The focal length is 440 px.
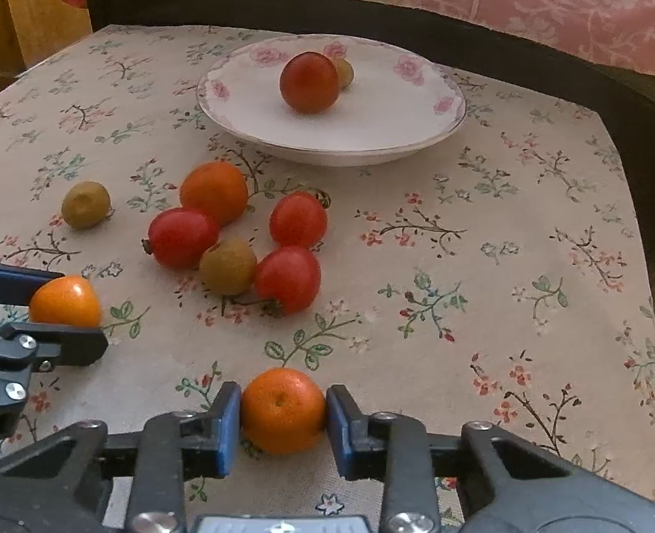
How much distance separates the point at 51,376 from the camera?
166 millimetres

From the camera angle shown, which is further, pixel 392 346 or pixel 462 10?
pixel 462 10

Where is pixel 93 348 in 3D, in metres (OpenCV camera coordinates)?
(-0.099, 0.034, 0.165)

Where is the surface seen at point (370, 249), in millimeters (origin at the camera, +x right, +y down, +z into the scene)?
(22, -9, 227)

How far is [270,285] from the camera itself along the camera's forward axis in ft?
0.615

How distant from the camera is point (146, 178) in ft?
0.844

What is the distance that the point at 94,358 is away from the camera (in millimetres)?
168

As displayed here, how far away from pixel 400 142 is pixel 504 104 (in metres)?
0.142

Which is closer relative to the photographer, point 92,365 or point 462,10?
point 92,365

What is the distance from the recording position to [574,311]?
20.6cm

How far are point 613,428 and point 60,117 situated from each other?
1.429ft

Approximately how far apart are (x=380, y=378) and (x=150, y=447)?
119 mm

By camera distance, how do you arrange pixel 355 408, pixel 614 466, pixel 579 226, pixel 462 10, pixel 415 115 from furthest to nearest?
pixel 462 10, pixel 415 115, pixel 579 226, pixel 614 466, pixel 355 408

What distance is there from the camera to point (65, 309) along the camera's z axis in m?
0.162

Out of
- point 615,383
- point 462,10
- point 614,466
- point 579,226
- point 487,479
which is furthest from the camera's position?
point 462,10

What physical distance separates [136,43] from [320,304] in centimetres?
38.7

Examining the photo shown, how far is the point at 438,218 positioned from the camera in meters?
0.246

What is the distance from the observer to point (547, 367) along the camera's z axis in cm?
18.5

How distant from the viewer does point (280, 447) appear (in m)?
0.134

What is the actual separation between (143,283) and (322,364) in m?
0.098

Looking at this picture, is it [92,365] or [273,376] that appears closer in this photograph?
[273,376]

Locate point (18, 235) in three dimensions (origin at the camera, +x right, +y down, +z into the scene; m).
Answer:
(-0.188, -0.022, 0.219)

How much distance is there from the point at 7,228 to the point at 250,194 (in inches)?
6.25
